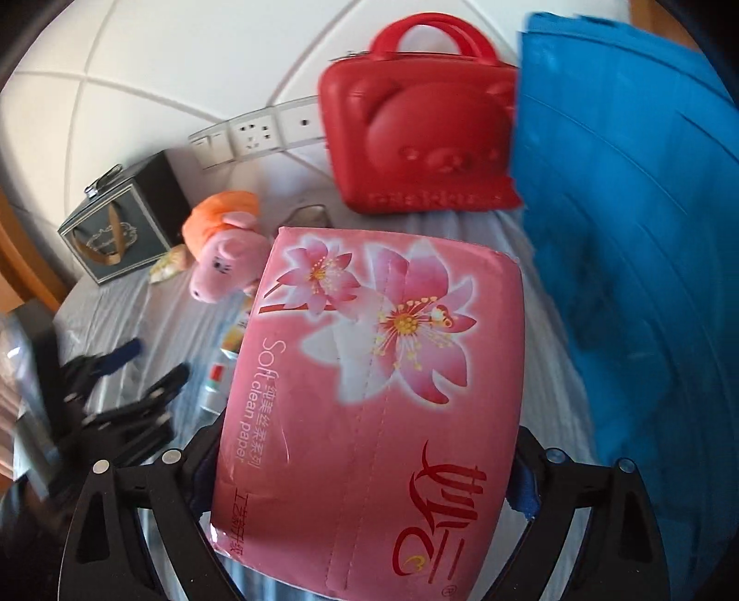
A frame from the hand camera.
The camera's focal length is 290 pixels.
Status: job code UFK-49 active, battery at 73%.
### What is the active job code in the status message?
The active job code is UFK-49.

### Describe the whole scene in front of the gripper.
A gripper holds a pink pack of soft paper with flowers printed on it above a covered surface. Behind it are a dark box, a pink pig plush in orange, and a red case with a bear face, all near a white tiled wall with switches and sockets. A large blue plastic object fills the right side, and another black gripper is on the left.

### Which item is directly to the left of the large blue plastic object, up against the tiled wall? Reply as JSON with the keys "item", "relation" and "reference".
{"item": "red case with a bear face", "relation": "left of", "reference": "large blue plastic object"}

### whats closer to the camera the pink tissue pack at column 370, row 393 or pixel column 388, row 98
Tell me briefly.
Going with the pink tissue pack at column 370, row 393.

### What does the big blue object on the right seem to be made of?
It seems to be made of plastic.

